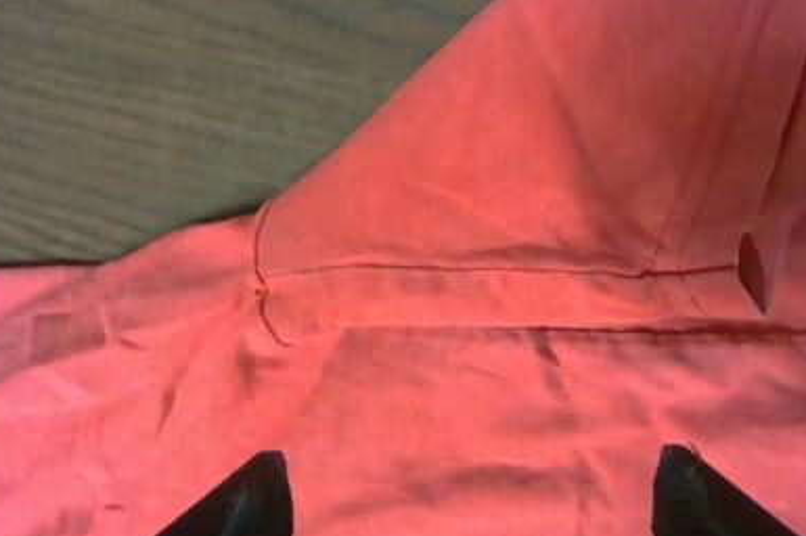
How far off is the garment @ (x=656, y=237) from the hand's fingertips?
[a] 0.17 m
[b] 0.10 m
[c] 0.29 m
Answer:
b
